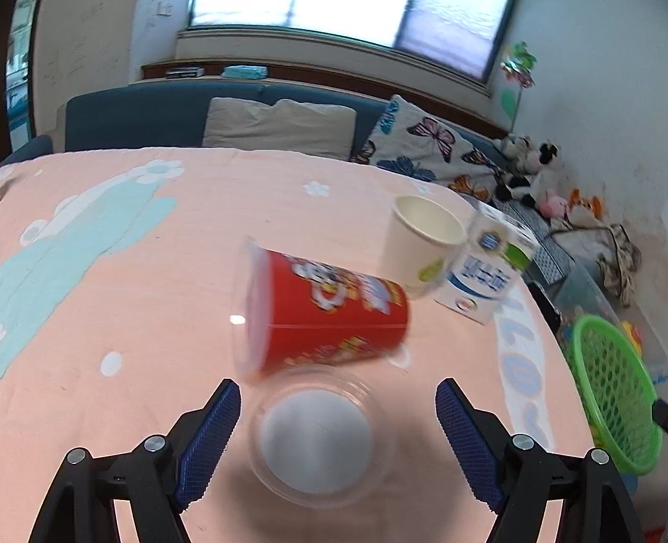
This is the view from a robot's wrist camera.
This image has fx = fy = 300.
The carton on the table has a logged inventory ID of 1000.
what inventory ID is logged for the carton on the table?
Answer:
The carton's logged inventory ID is 1000.
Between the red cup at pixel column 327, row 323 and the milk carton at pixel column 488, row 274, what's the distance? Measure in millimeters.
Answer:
About 180 mm
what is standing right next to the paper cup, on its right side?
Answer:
A small carton is standing right next to the paper cup.
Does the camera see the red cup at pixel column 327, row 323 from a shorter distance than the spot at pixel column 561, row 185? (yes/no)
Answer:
Yes
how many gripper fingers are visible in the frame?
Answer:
Two gripper fingers are visible.
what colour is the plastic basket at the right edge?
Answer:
bright green
